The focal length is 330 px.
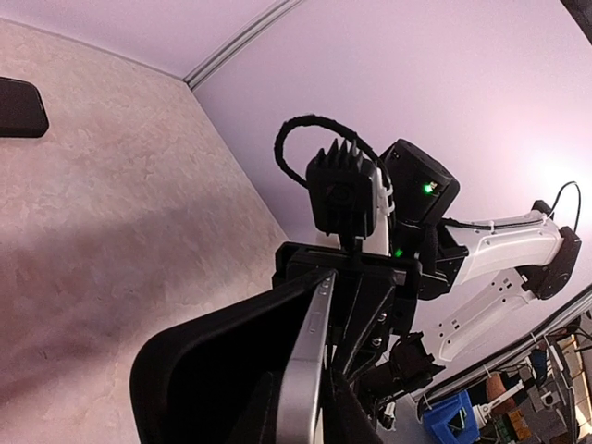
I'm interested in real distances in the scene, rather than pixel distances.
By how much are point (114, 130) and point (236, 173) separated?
303mm

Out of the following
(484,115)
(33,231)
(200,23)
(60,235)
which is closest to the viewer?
(33,231)

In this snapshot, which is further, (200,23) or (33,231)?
(200,23)

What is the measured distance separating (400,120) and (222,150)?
385 mm

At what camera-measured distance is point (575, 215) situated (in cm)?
58.1

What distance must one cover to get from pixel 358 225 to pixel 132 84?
0.482 meters

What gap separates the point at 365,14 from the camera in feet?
2.092

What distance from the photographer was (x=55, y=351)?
0.169 metres

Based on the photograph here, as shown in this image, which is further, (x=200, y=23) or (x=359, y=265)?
(x=200, y=23)

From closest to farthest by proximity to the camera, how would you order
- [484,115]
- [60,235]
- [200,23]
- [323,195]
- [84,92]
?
[323,195], [60,235], [84,92], [200,23], [484,115]

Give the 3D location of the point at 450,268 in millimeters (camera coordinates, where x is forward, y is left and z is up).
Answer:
(305, -156, -47)

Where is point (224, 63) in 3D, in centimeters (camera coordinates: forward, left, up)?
(73.7, 18.1, 39.7)

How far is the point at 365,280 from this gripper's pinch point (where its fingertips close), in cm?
10.7

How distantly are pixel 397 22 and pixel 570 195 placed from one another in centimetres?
57.2

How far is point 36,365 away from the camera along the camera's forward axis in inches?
5.89

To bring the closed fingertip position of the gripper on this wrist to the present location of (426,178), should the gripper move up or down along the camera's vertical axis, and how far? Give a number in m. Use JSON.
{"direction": "up", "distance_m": 0.086}

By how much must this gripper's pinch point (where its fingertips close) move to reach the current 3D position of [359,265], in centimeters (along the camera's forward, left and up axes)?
(10.9, -3.8, 2.3)

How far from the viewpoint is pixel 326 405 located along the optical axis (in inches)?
3.02

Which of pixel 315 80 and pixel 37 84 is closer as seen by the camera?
pixel 37 84

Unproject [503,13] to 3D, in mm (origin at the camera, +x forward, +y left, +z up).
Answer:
(550, -486, 493)

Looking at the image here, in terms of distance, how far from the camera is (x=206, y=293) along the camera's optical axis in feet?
1.169

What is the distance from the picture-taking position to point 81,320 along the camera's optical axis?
0.202 metres

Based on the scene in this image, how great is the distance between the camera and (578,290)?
0.603 metres

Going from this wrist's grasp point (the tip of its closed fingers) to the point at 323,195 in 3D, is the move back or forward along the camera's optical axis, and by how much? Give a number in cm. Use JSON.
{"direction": "forward", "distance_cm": 7.7}

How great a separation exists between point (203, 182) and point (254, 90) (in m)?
0.341

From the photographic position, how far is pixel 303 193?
0.737 meters

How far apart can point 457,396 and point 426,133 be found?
2.167ft
